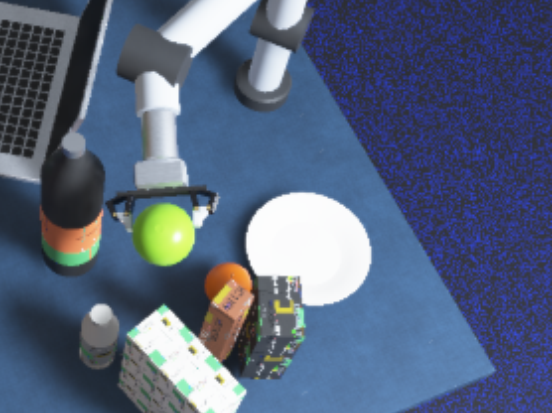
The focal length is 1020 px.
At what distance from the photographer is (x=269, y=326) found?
1379 mm

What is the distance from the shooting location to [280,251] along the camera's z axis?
1.631 metres

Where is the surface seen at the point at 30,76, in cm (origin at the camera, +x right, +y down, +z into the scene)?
(-41.0, -22.0, 169.5)

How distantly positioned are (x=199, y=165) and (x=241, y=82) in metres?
0.165

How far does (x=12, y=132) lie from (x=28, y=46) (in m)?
0.175

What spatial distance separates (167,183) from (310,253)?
427mm

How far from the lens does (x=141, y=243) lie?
4.073 feet

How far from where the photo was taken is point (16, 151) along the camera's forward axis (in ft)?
5.308

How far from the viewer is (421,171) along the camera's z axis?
2.868m

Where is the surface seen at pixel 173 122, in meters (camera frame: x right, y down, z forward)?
(-0.129, -0.107, 1.299)

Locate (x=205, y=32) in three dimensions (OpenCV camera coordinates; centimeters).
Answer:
(-9.1, -22.2, 132.8)

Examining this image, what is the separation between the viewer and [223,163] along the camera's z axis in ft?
5.566

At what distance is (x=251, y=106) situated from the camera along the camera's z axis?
5.733 ft

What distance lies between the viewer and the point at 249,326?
1.456 meters

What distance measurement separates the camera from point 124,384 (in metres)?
1.445
